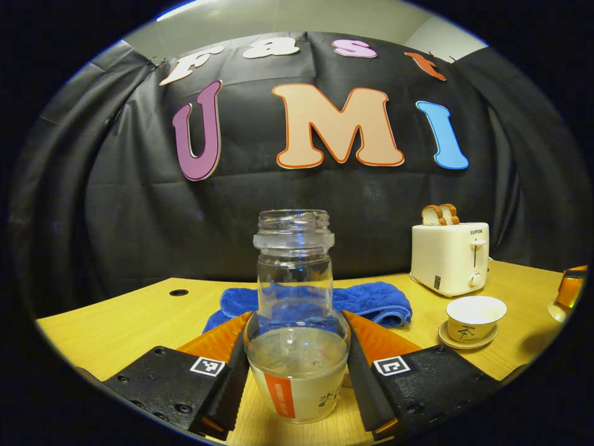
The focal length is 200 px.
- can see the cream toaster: yes
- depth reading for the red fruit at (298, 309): no red fruit in view
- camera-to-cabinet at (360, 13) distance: no cabinet visible
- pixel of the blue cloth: (379, 300)
